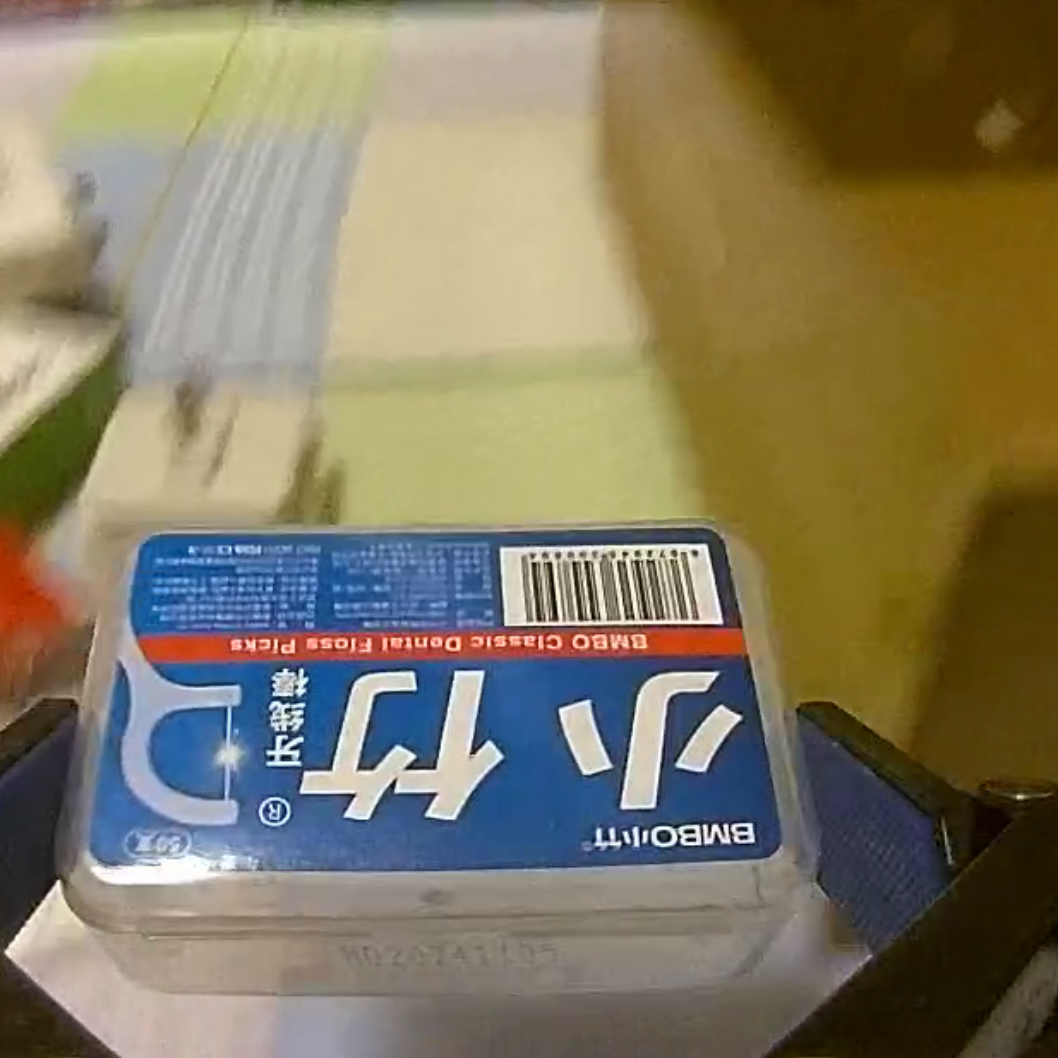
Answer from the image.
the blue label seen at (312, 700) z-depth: 0.129 m
